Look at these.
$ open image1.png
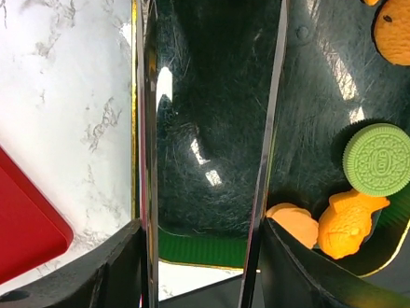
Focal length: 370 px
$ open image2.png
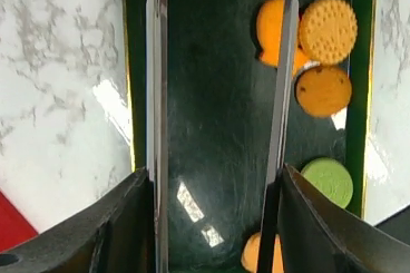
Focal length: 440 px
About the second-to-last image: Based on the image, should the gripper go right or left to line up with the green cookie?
Right
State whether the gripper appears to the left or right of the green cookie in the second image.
Left
